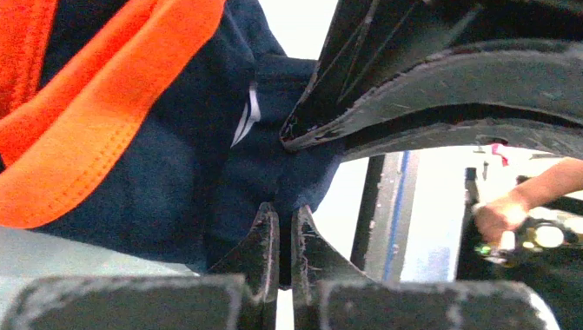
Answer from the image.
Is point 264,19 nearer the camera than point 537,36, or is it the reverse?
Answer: That's point 537,36.
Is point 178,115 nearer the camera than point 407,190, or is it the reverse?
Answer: That's point 178,115.
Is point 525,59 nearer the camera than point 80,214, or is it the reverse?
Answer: That's point 525,59.
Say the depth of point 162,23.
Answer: 4.0 inches, roughly.
